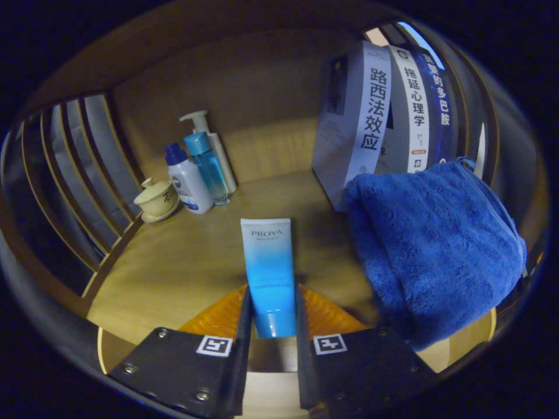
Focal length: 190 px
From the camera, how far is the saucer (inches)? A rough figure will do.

12

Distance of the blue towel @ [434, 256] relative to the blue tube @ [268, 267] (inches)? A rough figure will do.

4

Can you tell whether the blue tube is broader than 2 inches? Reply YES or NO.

NO

